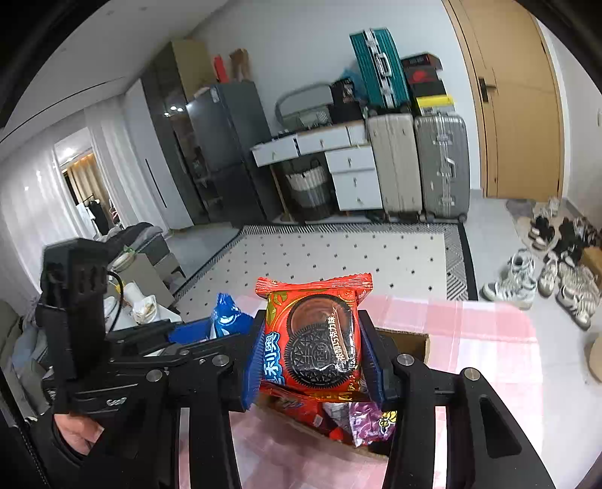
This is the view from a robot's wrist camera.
- the depth at the point at (216, 150)? (Unit: metres)
- 2.16 meters.
- The point at (372, 152) and the point at (236, 236): which is further from the camera?
- The point at (236, 236).
- Given the point at (239, 140) and the point at (453, 123), return the one farther from the camera.
- The point at (239, 140).
- From the camera, how far is the point at (471, 161)? (Unit: metres)
- 1.74 meters.
- camera to the point at (411, 228) distance pls
(Unit: metres)
- 1.79 meters.
